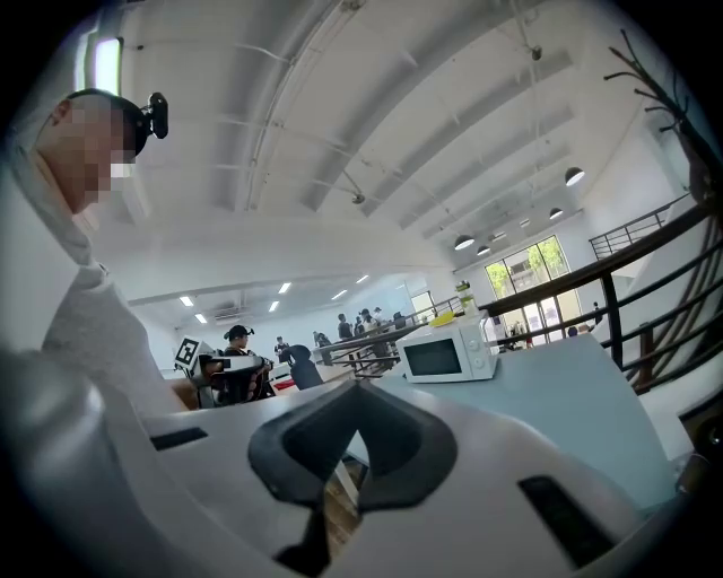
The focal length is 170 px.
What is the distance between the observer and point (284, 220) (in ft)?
8.857

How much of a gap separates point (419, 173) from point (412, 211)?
1430 mm

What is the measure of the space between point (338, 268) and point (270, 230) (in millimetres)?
1339

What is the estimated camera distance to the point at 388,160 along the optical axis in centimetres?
267.4

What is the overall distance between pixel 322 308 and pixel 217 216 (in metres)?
5.117

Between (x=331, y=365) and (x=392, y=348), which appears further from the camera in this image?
(x=392, y=348)

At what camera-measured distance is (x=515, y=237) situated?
4585mm

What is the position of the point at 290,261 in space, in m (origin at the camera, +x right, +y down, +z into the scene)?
(-1.118, -0.520, 2.585)

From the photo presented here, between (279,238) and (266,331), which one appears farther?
(266,331)

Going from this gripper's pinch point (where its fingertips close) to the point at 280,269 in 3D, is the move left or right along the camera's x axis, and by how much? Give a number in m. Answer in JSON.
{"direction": "left", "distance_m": 1.213}

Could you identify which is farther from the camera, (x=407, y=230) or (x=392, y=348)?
(x=407, y=230)

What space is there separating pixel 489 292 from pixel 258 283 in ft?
25.469

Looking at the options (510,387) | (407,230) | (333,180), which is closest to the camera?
(510,387)

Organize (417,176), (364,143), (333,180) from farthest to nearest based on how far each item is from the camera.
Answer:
(417,176)
(333,180)
(364,143)

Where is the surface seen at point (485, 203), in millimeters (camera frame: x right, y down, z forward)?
(3752, -2730, 4138)

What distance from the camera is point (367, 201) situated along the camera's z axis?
12.144ft

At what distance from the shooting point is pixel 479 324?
0.579 m

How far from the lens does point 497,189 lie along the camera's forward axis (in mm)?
3744

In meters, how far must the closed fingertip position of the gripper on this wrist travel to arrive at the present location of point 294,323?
6.772

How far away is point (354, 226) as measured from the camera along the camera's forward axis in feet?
12.341

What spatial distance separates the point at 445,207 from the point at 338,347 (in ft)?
15.655

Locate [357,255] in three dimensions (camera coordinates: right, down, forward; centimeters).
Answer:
(-7.3, -80.5, 353.3)

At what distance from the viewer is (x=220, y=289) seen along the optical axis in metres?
1.922

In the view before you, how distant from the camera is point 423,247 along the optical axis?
557.5cm

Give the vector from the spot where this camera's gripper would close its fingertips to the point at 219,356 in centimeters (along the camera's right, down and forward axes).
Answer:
(-29.3, 8.0, 18.4)

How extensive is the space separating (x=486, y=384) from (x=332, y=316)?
21.198ft

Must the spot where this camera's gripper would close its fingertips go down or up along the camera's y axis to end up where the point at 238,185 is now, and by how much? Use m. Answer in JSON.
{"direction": "up", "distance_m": 1.519}
